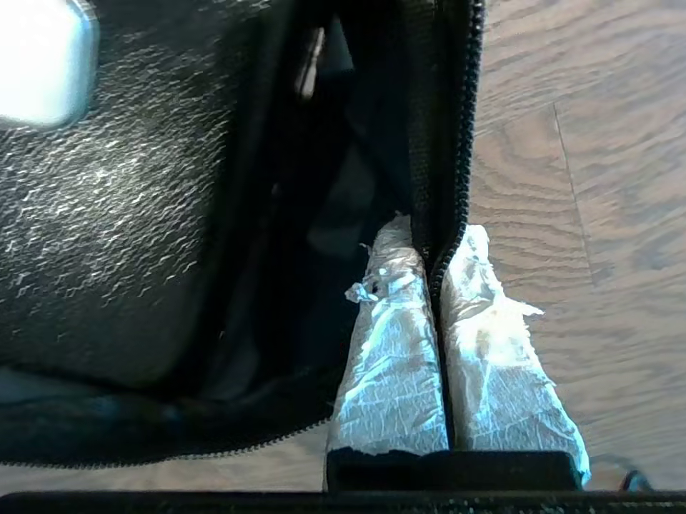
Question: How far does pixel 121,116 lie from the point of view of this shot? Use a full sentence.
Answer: Pixel 121,116 appears at a camera distance of 21.7 cm.

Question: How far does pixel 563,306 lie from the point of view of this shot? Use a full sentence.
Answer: Pixel 563,306 appears at a camera distance of 29.7 cm.

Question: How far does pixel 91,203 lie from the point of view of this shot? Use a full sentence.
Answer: Pixel 91,203 appears at a camera distance of 23.8 cm.

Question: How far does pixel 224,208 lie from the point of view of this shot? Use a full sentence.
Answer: Pixel 224,208 appears at a camera distance of 24.1 cm.

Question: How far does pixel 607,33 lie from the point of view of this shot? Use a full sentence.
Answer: Pixel 607,33 appears at a camera distance of 22.3 cm.

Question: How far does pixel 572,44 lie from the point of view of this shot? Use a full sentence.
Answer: Pixel 572,44 appears at a camera distance of 22.5 cm.

